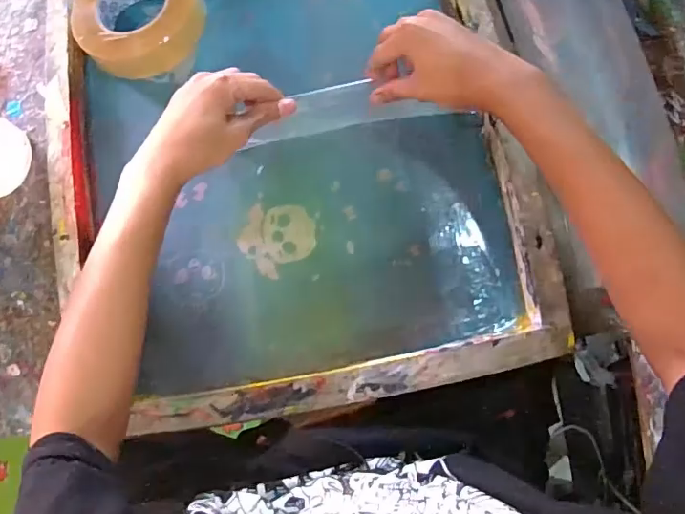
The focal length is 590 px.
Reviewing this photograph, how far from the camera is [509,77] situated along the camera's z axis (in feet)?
1.372

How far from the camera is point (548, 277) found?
1.607 feet

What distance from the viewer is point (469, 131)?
0.544 metres

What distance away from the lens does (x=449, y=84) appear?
1.425ft

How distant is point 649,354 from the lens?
36.9cm

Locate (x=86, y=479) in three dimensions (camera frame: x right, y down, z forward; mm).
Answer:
(-158, 139, 322)

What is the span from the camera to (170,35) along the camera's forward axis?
0.539 metres

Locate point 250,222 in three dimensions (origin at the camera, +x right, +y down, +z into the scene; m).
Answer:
(-0.085, -0.032, 0.540)

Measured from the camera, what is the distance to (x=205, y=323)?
20.85 inches

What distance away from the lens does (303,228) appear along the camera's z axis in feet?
1.769

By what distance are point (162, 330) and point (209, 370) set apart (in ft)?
0.192

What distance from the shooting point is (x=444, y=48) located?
430 millimetres

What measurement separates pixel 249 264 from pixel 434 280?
16.9 centimetres

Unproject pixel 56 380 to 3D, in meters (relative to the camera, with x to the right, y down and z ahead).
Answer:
(-0.204, 0.088, 0.379)
